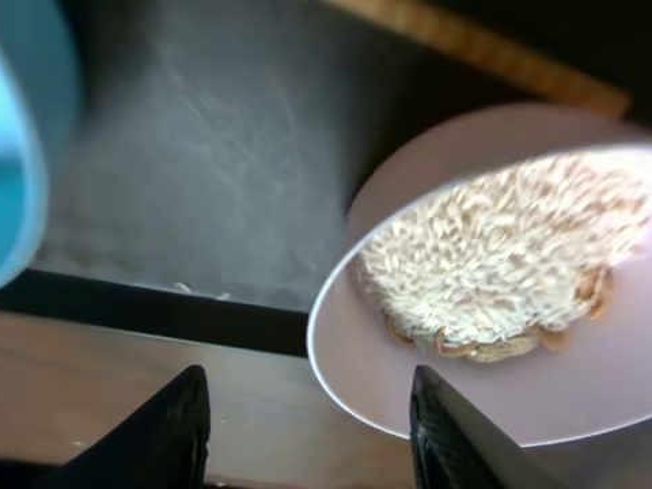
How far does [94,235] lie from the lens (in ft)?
0.52

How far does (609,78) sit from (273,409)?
20.8cm

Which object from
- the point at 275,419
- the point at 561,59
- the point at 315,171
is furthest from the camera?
the point at 275,419

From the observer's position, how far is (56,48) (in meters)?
0.10

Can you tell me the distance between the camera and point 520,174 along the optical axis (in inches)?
5.31

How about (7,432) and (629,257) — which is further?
(7,432)

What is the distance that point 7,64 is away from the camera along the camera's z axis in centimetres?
7.5

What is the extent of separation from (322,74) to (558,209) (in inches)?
3.44

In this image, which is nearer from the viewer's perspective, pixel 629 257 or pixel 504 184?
pixel 504 184

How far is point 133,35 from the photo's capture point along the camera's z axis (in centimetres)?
11.5

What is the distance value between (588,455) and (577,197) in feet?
0.65

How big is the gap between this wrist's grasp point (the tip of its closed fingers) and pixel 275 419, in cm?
16.6

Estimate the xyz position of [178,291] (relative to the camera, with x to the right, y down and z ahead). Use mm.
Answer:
(-60, 19, 177)

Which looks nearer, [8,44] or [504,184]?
[8,44]

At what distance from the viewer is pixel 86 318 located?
0.589 feet

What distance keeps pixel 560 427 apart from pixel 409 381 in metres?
0.06

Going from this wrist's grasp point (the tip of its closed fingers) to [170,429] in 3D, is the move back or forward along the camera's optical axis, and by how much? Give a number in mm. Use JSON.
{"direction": "back", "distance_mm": 20}

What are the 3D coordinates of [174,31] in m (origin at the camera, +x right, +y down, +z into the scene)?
(-0.040, -0.057, 0.115)

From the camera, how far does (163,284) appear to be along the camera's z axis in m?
0.17

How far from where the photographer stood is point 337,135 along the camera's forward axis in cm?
13.3

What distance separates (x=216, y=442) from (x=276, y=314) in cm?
13.0

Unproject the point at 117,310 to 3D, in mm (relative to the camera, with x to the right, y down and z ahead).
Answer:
(-87, 28, 180)

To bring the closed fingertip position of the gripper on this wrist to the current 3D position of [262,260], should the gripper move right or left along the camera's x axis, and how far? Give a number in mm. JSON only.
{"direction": "left", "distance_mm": 19}

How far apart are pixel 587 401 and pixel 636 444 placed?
0.421 ft

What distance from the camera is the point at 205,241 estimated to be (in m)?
0.16

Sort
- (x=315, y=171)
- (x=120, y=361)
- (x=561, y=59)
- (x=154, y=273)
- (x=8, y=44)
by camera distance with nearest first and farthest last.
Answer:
(x=8, y=44) → (x=561, y=59) → (x=315, y=171) → (x=154, y=273) → (x=120, y=361)

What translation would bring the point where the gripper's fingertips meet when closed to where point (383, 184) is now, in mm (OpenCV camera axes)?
(21, -52, 32)
